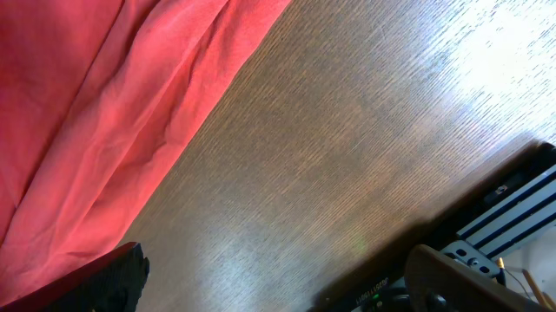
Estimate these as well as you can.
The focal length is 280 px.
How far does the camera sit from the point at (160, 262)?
30.2 cm
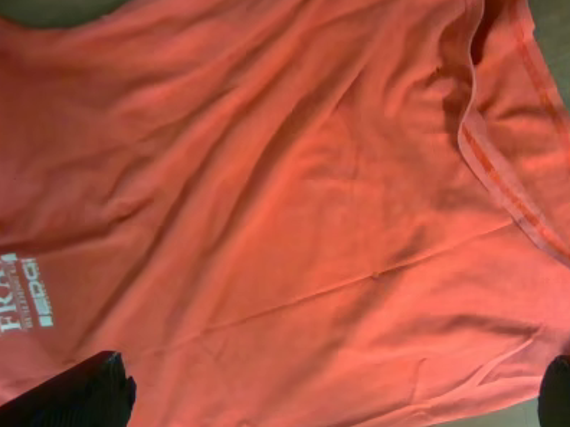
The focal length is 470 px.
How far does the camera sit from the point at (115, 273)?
46.2 cm
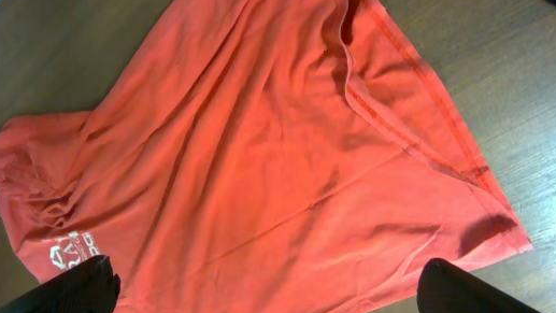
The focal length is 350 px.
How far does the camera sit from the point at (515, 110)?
34.0 cm
